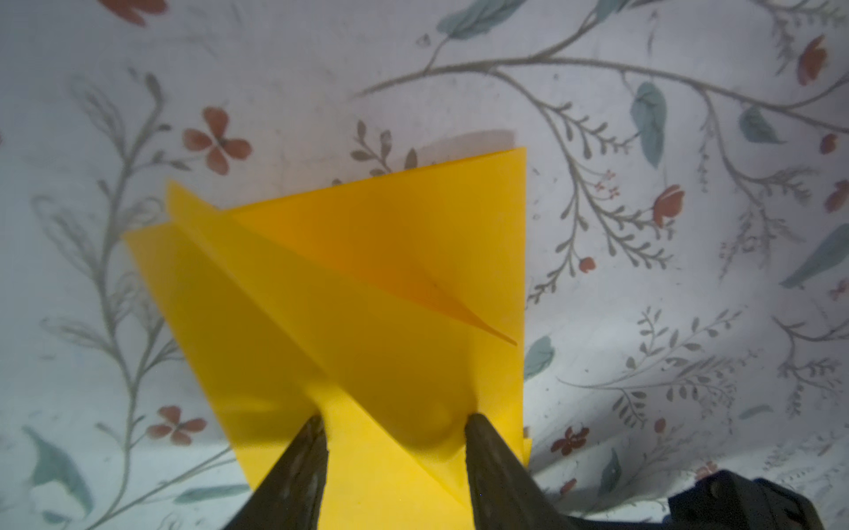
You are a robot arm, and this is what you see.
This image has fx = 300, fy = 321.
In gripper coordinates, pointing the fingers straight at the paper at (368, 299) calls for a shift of 0.8 centimetres left and 4.3 centimetres up.
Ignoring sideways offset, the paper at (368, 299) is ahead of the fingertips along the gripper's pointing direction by 0.7 centimetres.
